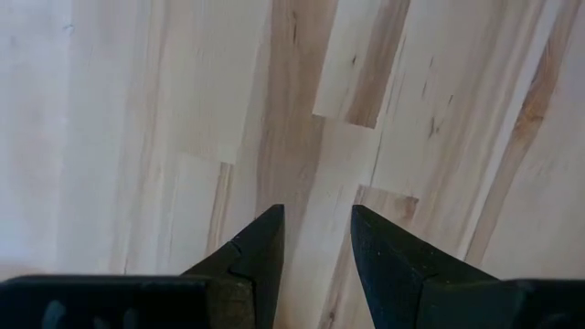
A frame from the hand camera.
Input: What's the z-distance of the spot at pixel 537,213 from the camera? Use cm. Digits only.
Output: 20.5
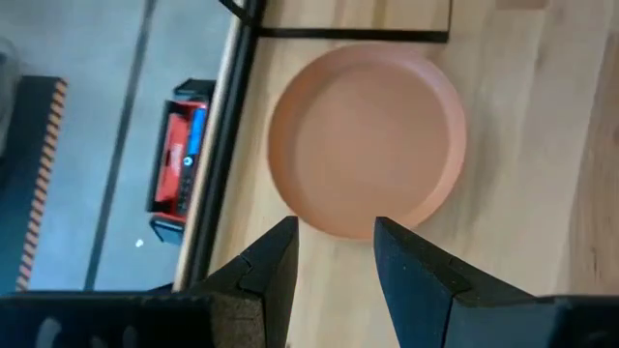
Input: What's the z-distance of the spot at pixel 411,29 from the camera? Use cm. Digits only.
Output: 29.9
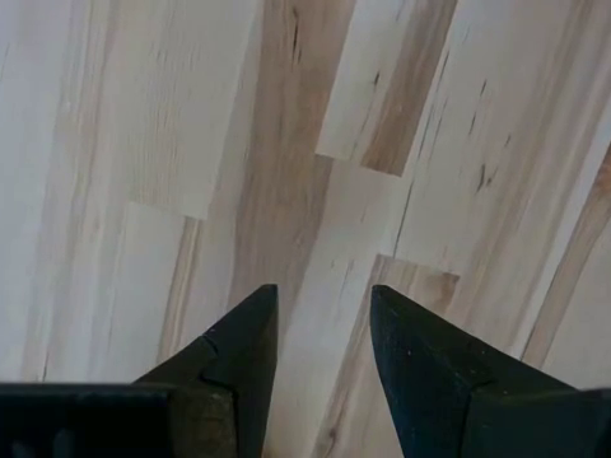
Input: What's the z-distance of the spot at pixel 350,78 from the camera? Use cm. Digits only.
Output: 19.6
